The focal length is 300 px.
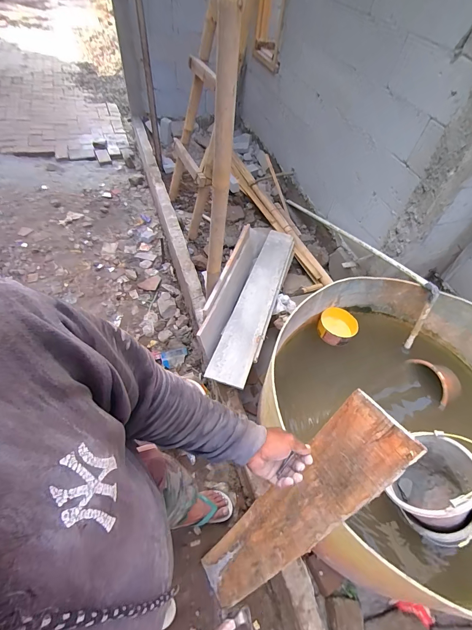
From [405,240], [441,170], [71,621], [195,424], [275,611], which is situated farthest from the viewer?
[405,240]

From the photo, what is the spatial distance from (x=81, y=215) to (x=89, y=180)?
0.481m

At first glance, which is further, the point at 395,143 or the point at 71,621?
the point at 395,143

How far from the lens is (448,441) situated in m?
1.018

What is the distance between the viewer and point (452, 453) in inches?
40.75

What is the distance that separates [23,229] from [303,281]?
6.341 feet

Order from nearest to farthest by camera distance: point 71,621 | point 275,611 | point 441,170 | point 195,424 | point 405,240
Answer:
point 71,621 → point 195,424 → point 275,611 → point 441,170 → point 405,240

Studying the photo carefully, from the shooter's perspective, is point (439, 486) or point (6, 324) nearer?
point (6, 324)

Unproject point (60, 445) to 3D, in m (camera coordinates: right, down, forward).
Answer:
(-0.118, 0.088, 0.213)

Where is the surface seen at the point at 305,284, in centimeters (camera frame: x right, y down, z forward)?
(44.0, -19.4, 188.2)

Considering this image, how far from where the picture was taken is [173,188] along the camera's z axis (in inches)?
88.98

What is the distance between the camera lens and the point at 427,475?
112.1cm

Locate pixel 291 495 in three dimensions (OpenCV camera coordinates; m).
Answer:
(0.149, 0.477, 0.815)

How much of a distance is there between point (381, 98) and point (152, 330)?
1724 mm

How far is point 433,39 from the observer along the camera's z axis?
3.789ft

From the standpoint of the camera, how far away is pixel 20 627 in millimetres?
164

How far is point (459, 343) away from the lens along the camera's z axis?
4.563ft

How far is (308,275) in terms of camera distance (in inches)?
75.29

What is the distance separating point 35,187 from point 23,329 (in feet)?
8.943

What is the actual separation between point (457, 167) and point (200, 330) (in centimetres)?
125.8

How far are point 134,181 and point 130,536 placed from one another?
2709 millimetres

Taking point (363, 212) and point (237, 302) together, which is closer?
point (237, 302)

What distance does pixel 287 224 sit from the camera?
212.4 cm
